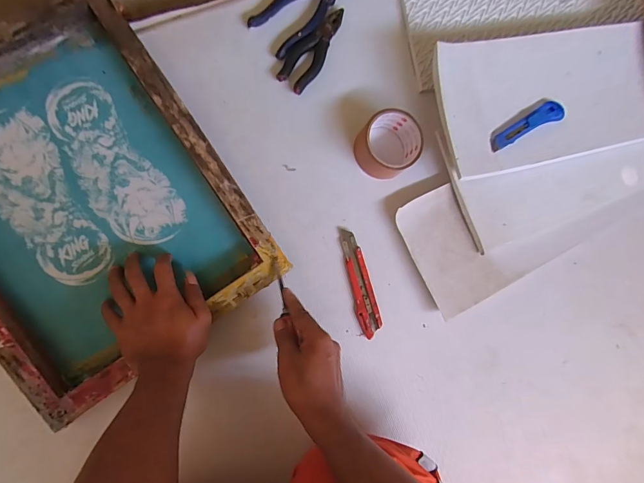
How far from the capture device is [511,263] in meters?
0.574

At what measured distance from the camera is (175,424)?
330 mm

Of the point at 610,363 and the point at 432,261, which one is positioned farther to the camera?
the point at 610,363

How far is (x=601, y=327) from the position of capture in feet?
2.027

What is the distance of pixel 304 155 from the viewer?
0.540 m

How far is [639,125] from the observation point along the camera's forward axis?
609 mm

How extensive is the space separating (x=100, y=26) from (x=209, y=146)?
0.209m

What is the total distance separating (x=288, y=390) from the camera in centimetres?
38.3

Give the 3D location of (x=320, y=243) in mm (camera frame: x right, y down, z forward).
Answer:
(-3, 4, 536)

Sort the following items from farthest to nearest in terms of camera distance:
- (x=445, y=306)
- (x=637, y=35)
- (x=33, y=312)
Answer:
1. (x=637, y=35)
2. (x=445, y=306)
3. (x=33, y=312)

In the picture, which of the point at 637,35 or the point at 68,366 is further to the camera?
the point at 637,35

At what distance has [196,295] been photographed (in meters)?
0.450

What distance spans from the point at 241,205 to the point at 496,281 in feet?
1.322

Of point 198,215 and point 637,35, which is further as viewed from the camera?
point 637,35

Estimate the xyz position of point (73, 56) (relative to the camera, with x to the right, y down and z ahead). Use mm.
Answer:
(-334, -247, 473)

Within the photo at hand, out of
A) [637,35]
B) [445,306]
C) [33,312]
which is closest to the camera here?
[33,312]

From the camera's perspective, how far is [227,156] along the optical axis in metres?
0.516

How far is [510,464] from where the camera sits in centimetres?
56.4

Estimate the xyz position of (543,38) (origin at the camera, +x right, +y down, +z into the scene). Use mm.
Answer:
(334, -306, 587)

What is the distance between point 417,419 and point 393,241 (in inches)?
10.59

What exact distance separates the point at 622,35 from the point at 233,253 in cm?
68.6

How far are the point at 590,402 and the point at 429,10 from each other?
0.671 m

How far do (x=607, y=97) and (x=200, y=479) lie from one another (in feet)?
2.684
